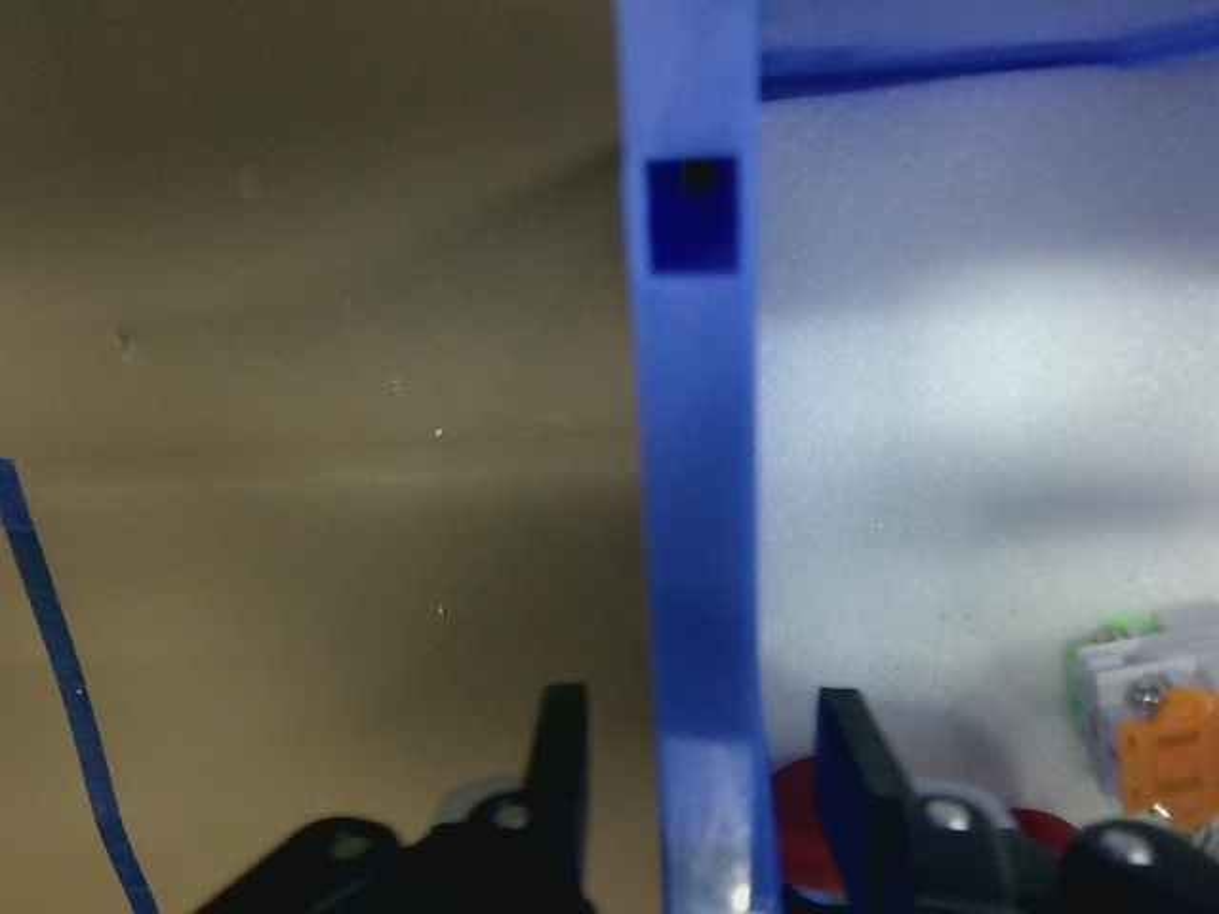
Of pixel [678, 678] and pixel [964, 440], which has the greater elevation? pixel [678, 678]
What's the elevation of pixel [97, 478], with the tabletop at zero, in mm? 0
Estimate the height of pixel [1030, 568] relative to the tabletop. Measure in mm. 19
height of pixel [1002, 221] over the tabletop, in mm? 16
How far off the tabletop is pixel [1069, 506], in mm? 19
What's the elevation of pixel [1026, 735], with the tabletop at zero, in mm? 21
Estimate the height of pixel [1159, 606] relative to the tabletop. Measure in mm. 20
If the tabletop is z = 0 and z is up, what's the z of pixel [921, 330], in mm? 17
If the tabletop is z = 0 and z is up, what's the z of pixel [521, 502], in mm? 0
